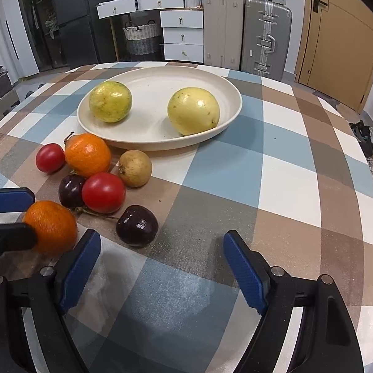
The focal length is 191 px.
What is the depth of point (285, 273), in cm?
6.6
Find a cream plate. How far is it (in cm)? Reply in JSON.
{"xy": [158, 76], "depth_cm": 26.8}
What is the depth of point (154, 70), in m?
0.264
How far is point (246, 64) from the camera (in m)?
1.129
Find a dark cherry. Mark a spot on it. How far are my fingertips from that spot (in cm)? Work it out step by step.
Where the fingertips would meet: pixel (163, 237), depth: about 12.9 cm
Dark cherry: pixel (136, 224), depth: about 11.5 cm
Ahead = object depth - fingertip depth = 11.5 - 12.9 = -1.4 cm
Right of the fingertips: about -1.6 cm
Down from the fingertips: about -1.2 cm
Distance = sqrt(ahead^2 + right^2 + down^2) = sqrt((-1.4)^2 + (-1.6)^2 + (-1.2)^2) = 2.4 cm
